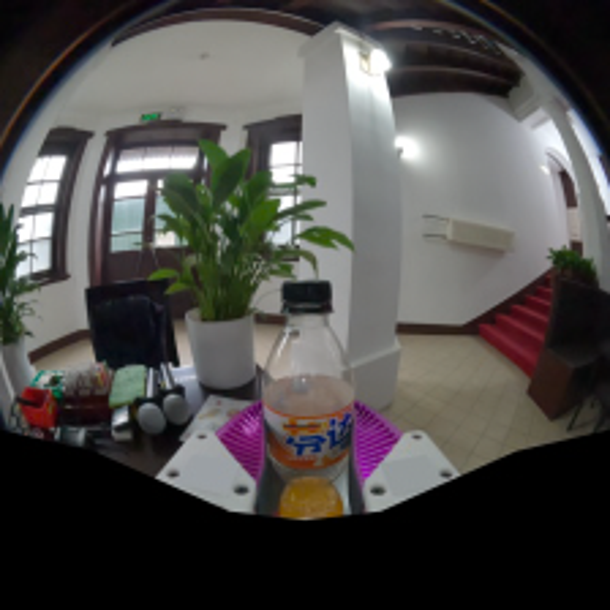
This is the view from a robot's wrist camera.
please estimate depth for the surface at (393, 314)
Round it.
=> 1.40 meters.
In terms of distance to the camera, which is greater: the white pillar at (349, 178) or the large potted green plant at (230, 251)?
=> The white pillar.
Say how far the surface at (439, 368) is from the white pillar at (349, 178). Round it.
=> 1.82 meters.
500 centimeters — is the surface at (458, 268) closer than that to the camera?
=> Yes.
